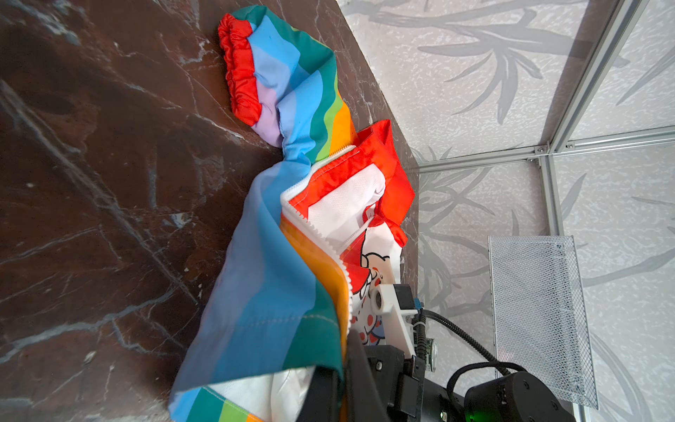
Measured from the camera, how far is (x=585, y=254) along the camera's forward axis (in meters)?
0.64

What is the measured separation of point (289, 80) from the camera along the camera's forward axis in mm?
223

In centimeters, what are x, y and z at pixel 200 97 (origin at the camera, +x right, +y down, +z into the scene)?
(-10.2, -7.9, 17.9)

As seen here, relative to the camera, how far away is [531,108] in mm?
597

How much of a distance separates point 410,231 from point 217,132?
62.1 centimetres

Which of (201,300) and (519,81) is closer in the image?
(201,300)

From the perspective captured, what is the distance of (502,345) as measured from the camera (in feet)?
2.09

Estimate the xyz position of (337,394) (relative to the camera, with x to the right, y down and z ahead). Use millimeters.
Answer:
(0, 47, 64)

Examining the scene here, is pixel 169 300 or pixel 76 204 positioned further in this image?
pixel 169 300

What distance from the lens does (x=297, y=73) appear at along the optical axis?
0.23 meters

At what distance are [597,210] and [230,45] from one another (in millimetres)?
928

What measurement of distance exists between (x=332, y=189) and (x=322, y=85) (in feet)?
0.35

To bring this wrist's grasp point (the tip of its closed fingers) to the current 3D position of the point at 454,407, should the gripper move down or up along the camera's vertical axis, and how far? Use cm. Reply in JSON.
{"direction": "down", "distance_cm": 13.4}

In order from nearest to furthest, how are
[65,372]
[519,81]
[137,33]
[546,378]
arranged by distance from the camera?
1. [65,372]
2. [137,33]
3. [519,81]
4. [546,378]

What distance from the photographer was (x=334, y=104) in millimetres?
280

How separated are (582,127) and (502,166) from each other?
19.8 centimetres

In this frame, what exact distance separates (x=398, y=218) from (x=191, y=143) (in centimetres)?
42.2

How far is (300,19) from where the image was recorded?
0.29m

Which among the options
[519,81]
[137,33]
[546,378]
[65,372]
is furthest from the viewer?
[546,378]

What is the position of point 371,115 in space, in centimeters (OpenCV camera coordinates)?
(6.9, -17.5, 47.1)

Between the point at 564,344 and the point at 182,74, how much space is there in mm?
895

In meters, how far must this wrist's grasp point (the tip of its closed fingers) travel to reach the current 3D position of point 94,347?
0.13

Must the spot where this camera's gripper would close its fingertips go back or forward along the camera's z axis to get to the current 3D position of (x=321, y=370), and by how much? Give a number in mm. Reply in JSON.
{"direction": "back", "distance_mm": 22}

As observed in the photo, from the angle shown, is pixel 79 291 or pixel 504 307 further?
pixel 504 307

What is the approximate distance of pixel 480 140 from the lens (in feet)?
2.43

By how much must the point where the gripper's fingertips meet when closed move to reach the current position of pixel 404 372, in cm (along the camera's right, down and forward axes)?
(6.6, 9.5, 13.3)

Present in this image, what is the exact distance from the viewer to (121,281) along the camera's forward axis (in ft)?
0.44
